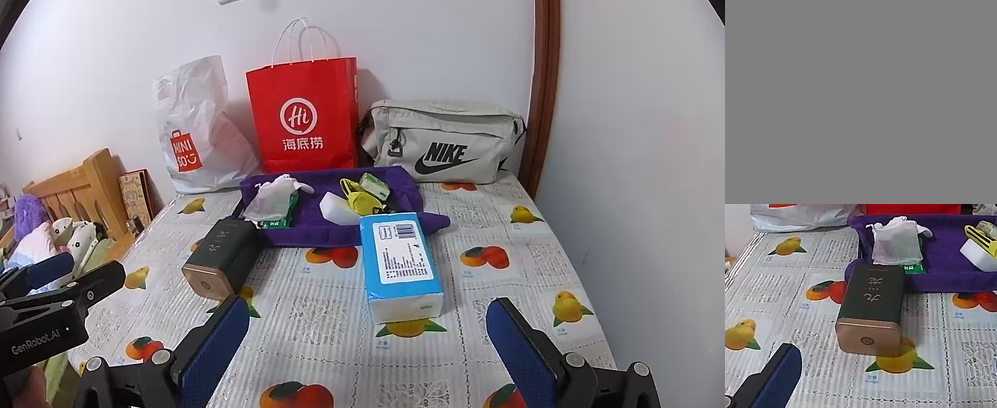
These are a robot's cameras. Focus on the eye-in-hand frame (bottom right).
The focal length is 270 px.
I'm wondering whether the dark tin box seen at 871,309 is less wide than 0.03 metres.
No.

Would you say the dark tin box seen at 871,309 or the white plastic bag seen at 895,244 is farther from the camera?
white plastic bag

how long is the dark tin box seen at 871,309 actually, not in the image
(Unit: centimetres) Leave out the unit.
13.2

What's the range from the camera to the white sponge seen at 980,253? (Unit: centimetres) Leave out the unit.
42.1

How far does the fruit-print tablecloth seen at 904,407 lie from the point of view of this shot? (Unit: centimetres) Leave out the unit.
29.0

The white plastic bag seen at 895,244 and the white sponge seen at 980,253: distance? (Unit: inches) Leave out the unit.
6.3

